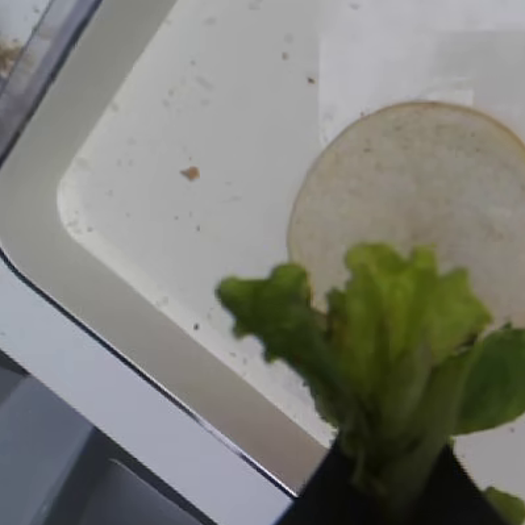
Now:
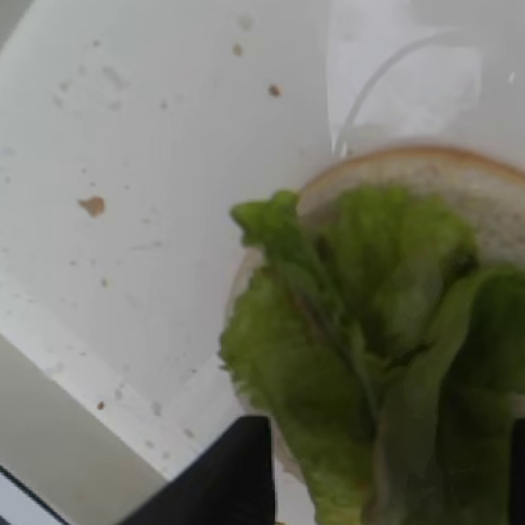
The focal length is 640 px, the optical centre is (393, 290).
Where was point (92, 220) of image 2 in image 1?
[190, 184]
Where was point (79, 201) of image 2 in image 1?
[180, 171]
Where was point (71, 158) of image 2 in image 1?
[175, 142]
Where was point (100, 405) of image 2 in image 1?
[195, 329]
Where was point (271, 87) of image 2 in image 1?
[308, 78]
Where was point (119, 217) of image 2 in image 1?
[208, 180]
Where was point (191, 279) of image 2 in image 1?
[259, 219]
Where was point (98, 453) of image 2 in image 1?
[196, 363]
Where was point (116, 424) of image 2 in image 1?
[207, 342]
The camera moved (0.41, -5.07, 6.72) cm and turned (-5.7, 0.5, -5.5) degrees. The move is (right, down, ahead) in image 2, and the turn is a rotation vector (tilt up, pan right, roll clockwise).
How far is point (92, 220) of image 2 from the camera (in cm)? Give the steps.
Same point in image 1: (190, 184)
Lens distortion: small
Without the rotation = (190, 184) rotated by (5.7, -0.5, 5.5) degrees = (194, 97)
Disparity in y = 97 - 220 = -123 px
Pixels from centre = 97 - 290 = -193 px
Depth = (focal length * move down - pixels from centre * move ahead) / disparity = (640 * (-5.07) - (-193) * 6.72) / (-123) = (-3244.8 - (-1296.96)) / (-123) = -1947.84 / (-123) = 15.8 cm
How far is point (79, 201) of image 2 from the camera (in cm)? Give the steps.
Same point in image 1: (180, 171)
Lens distortion: small
Without the rotation = (180, 171) rotated by (5.7, -0.5, 5.5) degrees = (184, 82)
Disparity in y = 82 - 201 = -119 px
Pixels from centre = 82 - 290 = -208 px
Depth = (focal length * move down - pixels from centre * move ahead) / disparity = (640 * (-5.07) - (-208) * 6.72) / (-119) = (-3244.8 - (-1397.76)) / (-119) = -1847.04 / (-119) = 15.5 cm
